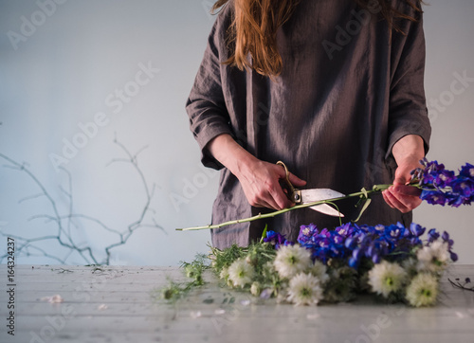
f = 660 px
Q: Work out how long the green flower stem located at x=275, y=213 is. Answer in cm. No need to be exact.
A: 38 centimetres
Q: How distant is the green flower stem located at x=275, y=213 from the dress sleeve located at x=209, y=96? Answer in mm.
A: 441 millimetres
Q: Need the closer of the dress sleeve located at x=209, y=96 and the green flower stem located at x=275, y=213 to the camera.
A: the green flower stem
